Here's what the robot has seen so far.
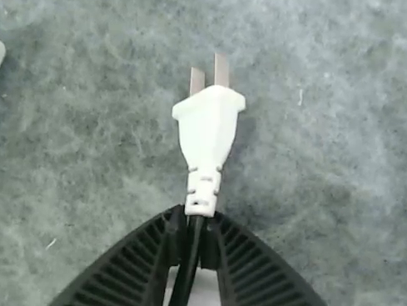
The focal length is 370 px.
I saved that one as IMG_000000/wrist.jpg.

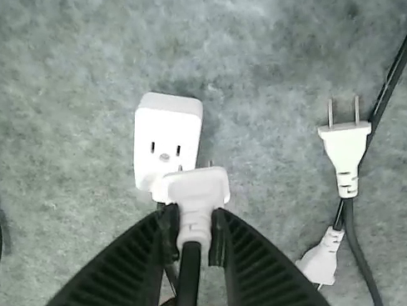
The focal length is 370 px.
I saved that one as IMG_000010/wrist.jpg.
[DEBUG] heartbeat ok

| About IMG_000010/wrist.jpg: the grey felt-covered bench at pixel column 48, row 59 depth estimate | 7.3 inches |
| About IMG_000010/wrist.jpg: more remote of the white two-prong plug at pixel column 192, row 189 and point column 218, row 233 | the white two-prong plug at pixel column 192, row 189 |
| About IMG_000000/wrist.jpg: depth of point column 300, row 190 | 5.3 inches |
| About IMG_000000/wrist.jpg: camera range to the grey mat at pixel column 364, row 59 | 5.4 inches |
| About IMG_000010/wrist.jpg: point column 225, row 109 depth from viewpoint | 7.5 inches |
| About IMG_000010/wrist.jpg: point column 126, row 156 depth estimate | 8.2 inches |
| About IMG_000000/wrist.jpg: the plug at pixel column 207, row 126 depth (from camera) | 4.7 inches |
